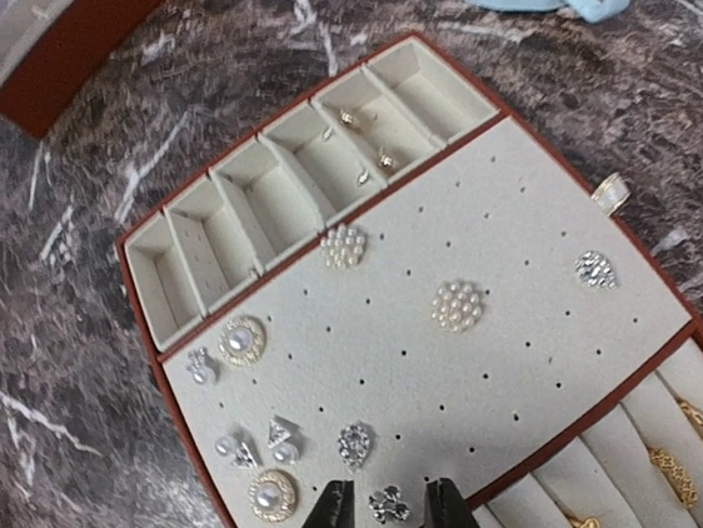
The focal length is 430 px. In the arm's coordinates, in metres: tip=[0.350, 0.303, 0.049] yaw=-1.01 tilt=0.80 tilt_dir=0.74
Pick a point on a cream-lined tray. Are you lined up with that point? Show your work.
Cream-lined tray: at (573, 369)
Going straight down, the gripper lands at: (400, 489)
Gap right in the image ≈ 0.048 m
Gap up in the image ≈ 0.030 m
Image right, in the arm's axes = (cos(yaw), sin(yaw)) = (cos(-1.01), sin(-1.01)) = (0.532, -0.847)
Image up, in the arm's axes = (-sin(yaw), cos(yaw)) = (0.847, 0.532)
Move = gap right × image right + gap up × image up = 0.048 × (0.532, -0.847) + 0.030 × (0.847, 0.532) = (0.051, -0.025) m
New position = tip + move = (0.350, 0.303) + (0.051, -0.025) = (0.401, 0.278) m
Length of the move = √(0.051² + (-0.025)²) = 0.057 m
Lined up (within 0.02 m)? 0.057 ≥ 0.02, so no
